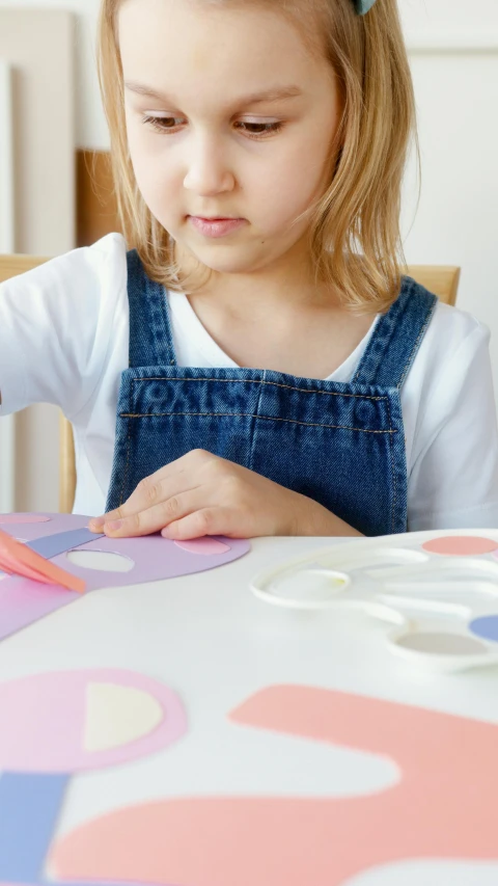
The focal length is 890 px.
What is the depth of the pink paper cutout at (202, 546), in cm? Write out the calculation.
Endpoints: (175, 546), (229, 546)
Physical size: about 2.6 cm
Size in pixels = 229 - 175 = 54 px
Depth = focal length * physical size / size in pixels = 890 * 2.6 / 54 = 42.9 cm
